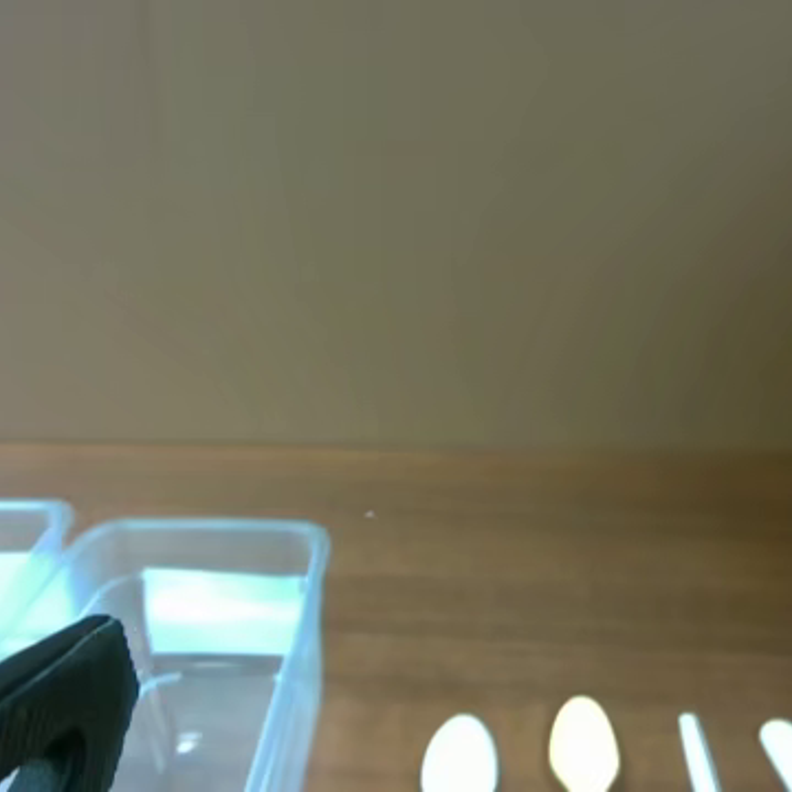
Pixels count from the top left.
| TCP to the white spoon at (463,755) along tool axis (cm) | 18 |
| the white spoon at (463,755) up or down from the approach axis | down |
